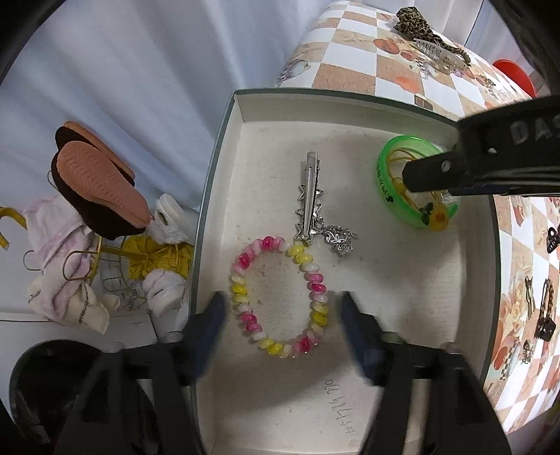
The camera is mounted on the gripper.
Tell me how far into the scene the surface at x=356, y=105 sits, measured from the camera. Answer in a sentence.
The z-distance from the camera to the surface at x=356, y=105 is 0.139 metres.

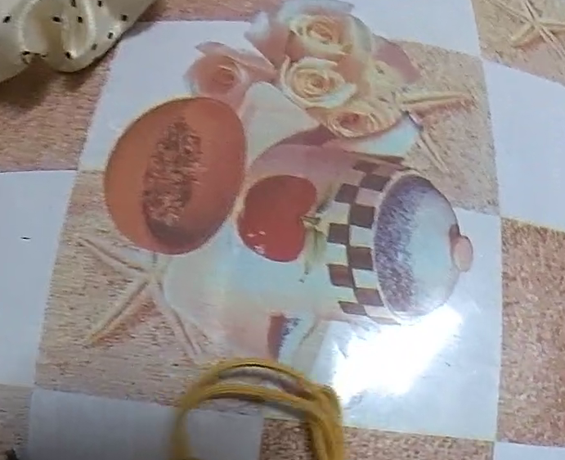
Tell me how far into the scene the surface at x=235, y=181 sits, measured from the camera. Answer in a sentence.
The z-distance from the camera to the surface at x=235, y=181 is 0.146 metres.

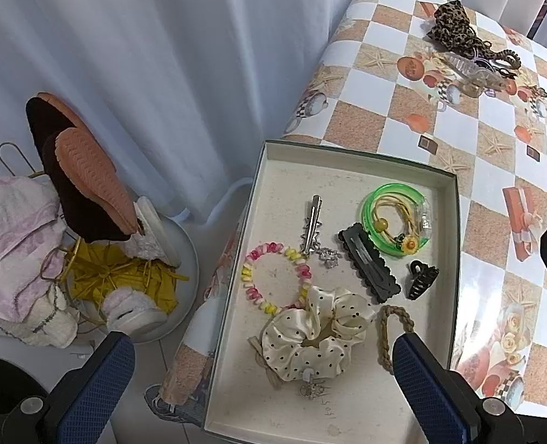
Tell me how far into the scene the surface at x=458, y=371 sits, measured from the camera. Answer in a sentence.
The z-distance from the camera to the surface at x=458, y=371 is 0.282 metres.

